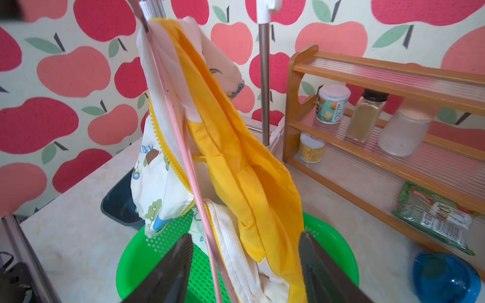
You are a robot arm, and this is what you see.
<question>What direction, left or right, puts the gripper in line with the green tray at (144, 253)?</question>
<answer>Left.</answer>
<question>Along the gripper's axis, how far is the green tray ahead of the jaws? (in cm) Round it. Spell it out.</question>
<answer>Fifteen centimetres.</answer>
